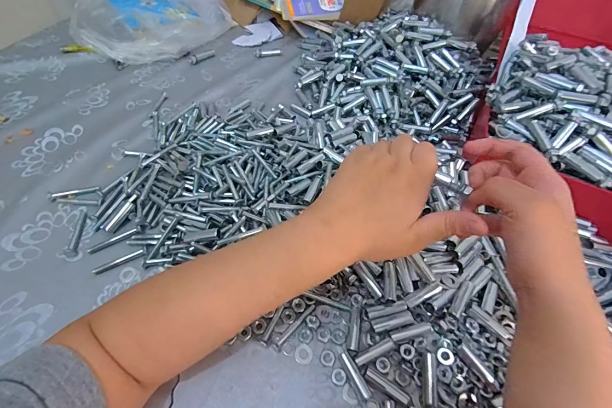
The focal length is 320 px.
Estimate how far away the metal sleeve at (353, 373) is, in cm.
28.4
